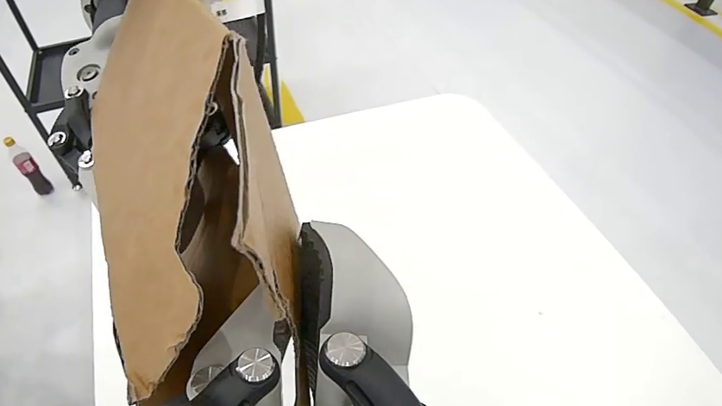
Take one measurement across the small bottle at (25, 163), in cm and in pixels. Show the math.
Physical span: about 24.7 cm
Edge pixels: (6, 137), (47, 194)
Span in the image = sqrt((47 - 6)^2 + (194 - 137)^2) = 70 px
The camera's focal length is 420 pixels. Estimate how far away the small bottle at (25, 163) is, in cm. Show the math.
Distance = focal length * physical span / span in the image = 420 * 24.7 / 70 = 148.2 cm
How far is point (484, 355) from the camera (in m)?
0.409
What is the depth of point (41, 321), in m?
1.223
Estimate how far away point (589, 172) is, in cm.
147.6
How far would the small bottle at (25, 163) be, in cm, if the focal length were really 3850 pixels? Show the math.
Distance = focal length * physical span / span in the image = 3850 * 24.7 / 70 = 1358.5 cm
